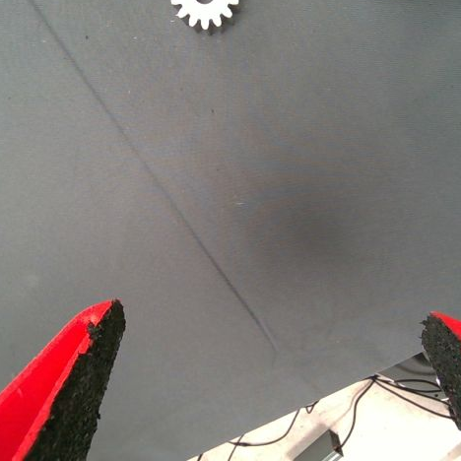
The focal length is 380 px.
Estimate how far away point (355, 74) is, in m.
0.255
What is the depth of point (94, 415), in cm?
8.1
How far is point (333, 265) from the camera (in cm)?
29.6
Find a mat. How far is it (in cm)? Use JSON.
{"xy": [213, 235], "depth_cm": 29.1}
